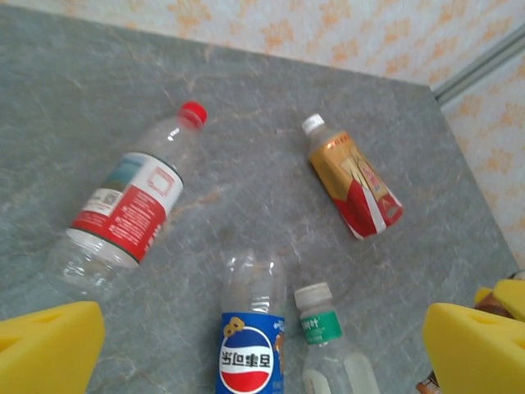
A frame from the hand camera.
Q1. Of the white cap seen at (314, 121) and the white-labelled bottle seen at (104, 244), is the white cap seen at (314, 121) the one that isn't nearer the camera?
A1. yes

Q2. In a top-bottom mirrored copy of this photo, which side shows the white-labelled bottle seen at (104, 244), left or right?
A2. left

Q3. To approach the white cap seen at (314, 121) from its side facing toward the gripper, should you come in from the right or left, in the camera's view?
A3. left

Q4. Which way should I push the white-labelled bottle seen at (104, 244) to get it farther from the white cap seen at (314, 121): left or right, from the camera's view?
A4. left

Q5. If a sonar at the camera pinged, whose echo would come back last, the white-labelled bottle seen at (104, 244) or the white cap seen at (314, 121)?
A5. the white cap

